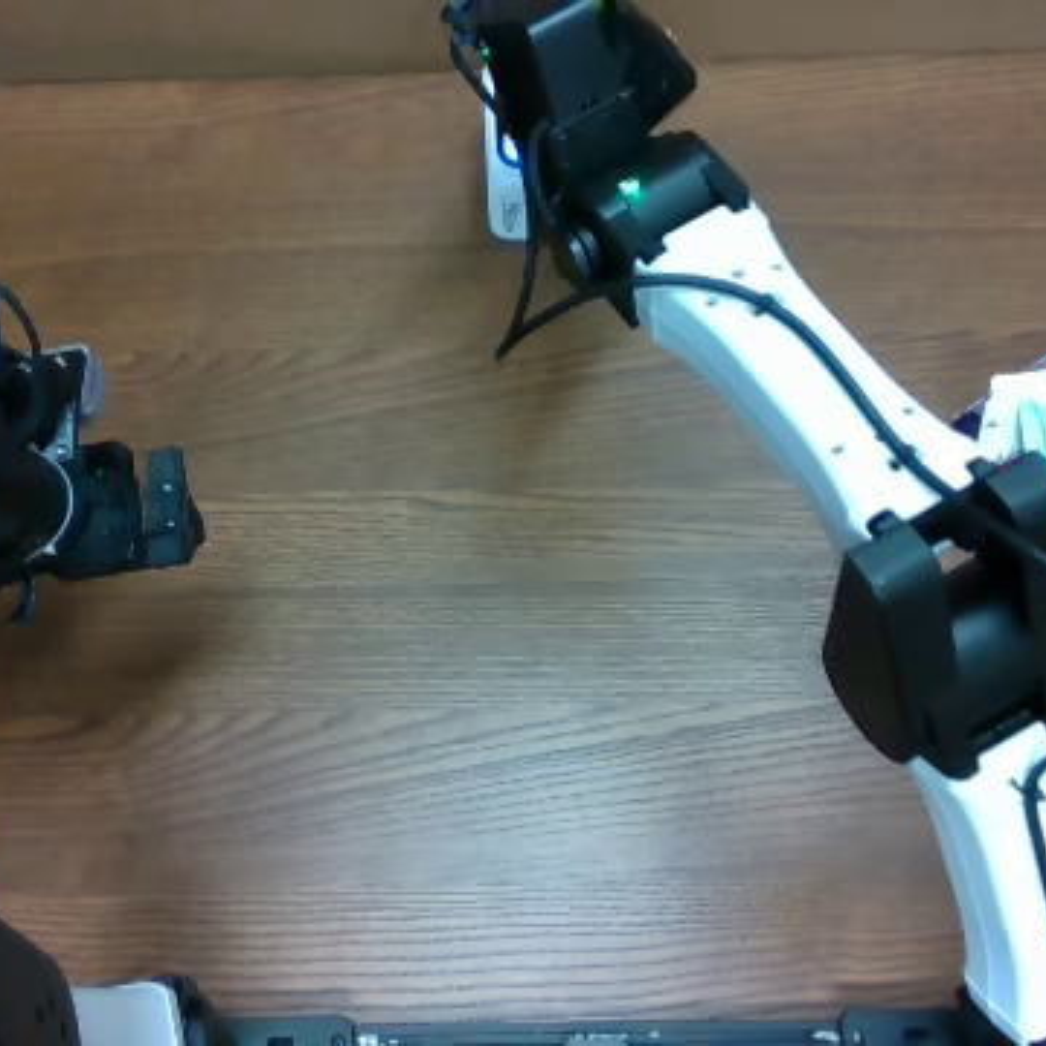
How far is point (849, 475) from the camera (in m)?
0.538
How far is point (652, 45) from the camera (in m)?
0.739
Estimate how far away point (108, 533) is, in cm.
69.4
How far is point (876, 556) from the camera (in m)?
0.513
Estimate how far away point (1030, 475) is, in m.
0.521
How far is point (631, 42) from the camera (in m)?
0.740
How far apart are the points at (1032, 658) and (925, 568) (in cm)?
8.7
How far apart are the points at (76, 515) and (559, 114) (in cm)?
31.6
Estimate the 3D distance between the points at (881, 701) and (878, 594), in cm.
7.4
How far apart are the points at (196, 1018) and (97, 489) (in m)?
0.285
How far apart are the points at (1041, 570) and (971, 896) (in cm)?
19.2
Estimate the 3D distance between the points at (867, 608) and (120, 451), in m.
0.392
